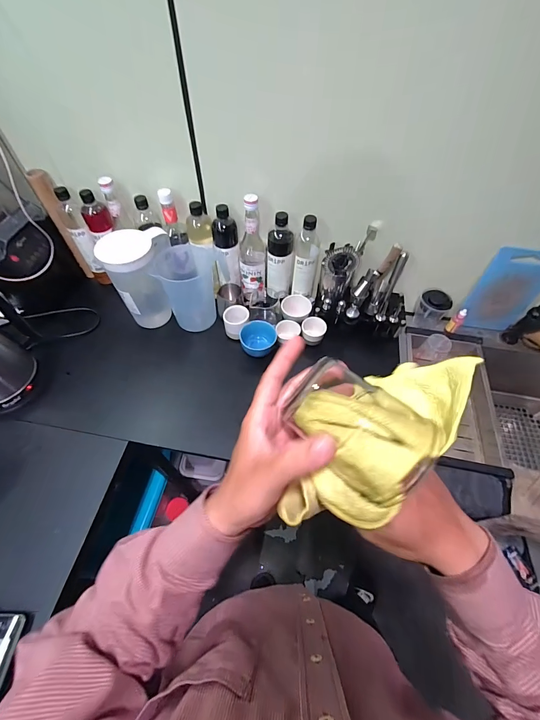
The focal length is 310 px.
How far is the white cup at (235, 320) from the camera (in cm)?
82.2
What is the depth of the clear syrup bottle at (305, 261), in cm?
78.8
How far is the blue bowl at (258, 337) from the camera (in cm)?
79.9
